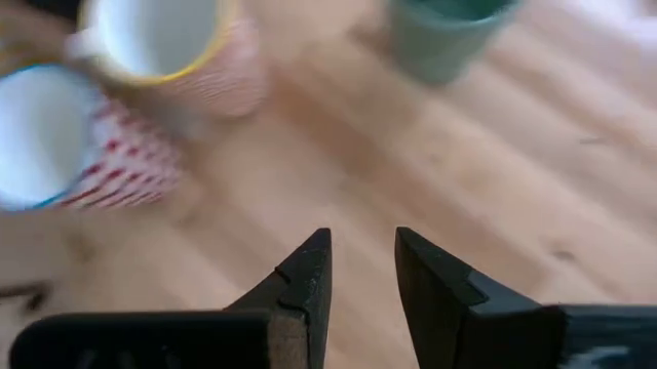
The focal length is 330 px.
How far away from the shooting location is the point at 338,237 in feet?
0.881

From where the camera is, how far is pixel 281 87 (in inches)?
11.34

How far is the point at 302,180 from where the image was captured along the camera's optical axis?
0.909 feet

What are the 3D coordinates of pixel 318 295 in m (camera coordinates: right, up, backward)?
(-0.003, -0.023, -0.071)

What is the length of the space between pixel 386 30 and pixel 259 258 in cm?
21.9

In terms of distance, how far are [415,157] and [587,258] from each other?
0.146 meters

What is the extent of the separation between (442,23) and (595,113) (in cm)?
16.6

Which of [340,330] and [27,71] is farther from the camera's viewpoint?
[340,330]

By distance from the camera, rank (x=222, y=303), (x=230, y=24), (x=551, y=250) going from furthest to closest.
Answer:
(x=222, y=303)
(x=551, y=250)
(x=230, y=24)

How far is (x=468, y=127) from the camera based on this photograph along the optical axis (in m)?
0.265

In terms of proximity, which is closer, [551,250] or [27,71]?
[27,71]

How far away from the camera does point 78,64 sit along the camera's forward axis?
0.315 meters

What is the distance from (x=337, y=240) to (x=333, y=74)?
0.139 m

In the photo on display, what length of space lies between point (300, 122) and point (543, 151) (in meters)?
0.194

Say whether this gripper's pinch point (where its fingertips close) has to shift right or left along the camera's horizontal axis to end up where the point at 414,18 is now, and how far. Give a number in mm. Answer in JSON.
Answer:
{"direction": "right", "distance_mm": 32}

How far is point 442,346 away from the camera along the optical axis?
7.1cm

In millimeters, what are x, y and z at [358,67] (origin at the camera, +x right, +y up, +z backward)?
(20, 100, -282)

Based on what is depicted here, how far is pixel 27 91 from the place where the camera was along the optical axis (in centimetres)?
20.1

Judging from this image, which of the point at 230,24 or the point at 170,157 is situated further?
the point at 170,157

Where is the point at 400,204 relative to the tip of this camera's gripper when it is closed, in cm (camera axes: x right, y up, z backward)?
(4.1, 0.3, -15.6)

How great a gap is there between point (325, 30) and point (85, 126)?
7.68 inches

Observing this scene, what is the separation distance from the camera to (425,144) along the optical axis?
0.268 metres

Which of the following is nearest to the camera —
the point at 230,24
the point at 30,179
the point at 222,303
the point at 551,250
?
the point at 230,24

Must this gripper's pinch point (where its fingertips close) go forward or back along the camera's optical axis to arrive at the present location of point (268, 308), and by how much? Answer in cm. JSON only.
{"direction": "back", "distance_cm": 5.0}

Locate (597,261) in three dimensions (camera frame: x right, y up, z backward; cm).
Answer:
(19.3, -5.7, -24.4)

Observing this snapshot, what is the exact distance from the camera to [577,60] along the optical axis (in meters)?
0.260

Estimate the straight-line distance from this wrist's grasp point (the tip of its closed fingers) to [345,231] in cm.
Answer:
16.0
